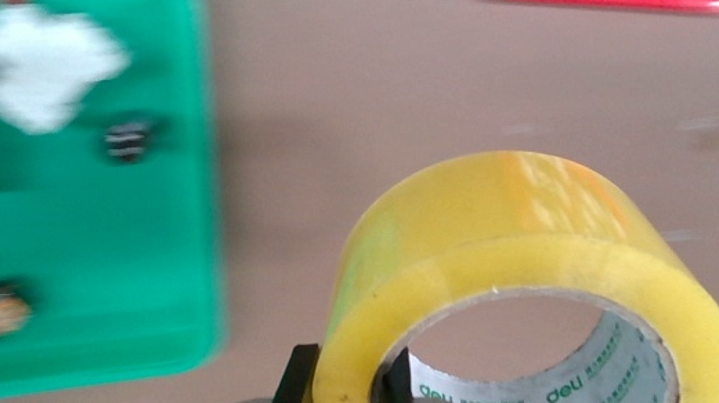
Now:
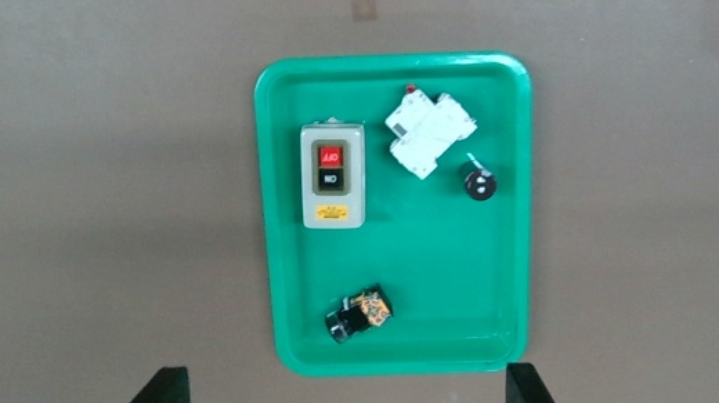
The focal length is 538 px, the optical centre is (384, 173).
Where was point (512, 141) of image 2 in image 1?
[178, 85]
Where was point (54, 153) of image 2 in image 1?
out of view
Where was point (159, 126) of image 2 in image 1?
out of view
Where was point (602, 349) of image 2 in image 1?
[316, 333]
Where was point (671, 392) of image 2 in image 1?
hidden
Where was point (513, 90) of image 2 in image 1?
[173, 15]
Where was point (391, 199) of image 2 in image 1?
[13, 161]
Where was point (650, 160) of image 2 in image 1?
[363, 114]
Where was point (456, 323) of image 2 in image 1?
[129, 318]
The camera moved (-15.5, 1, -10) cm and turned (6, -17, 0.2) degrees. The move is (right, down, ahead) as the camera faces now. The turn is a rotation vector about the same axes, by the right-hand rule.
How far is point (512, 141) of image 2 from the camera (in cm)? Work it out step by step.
Same point in image 1: (178, 85)
Lens distortion: small
Without the rotation = (178, 85) rotated by (-6, 17, -0.2) degrees = (348, 147)
Parallax in x = 348 - 512 = -164 px
Pixels from centre = 348 - 384 = -36 px
Depth = (focal length * move right - pixels from centre * move ahead) / parallax = (538 * (-15.5) - (-36) * (-10)) / (-164) = (-8339 - 360) / (-164) = -8699 / (-164) = 53.0 cm
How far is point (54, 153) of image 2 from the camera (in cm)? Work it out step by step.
Same point in image 1: out of view, so can't triangulate
Depth by eye ~ 54.8 cm
